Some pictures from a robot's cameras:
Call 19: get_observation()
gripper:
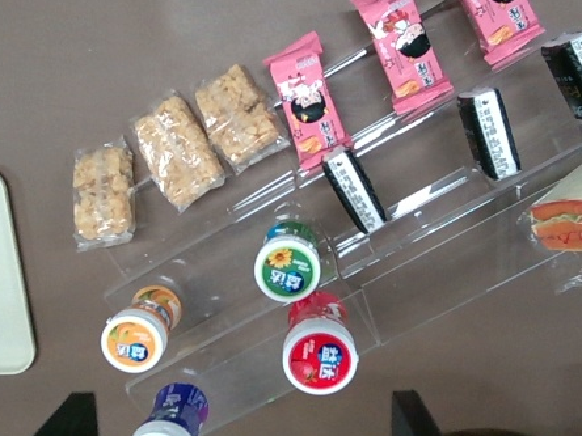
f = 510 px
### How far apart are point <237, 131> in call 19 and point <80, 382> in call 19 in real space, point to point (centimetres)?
38.4cm

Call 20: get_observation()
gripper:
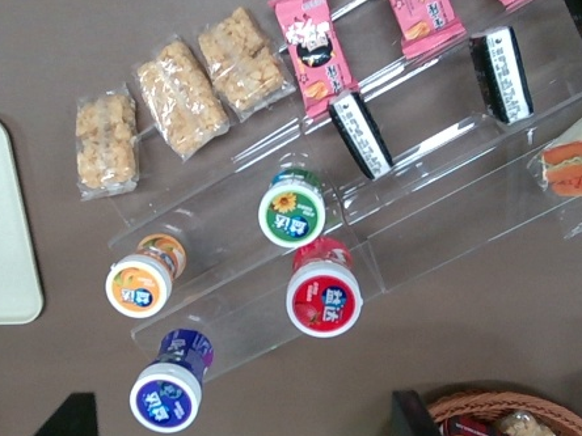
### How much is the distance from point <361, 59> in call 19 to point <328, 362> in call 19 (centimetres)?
33.1cm

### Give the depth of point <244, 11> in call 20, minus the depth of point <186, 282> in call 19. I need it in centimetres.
-8.6cm

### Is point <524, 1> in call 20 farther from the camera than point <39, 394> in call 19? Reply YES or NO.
NO

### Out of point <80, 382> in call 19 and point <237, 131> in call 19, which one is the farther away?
Point <80, 382> in call 19

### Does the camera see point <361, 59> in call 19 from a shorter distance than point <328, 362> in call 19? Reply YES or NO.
NO

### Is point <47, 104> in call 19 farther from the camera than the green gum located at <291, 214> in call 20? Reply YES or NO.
YES

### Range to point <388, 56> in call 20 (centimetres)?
53.6cm

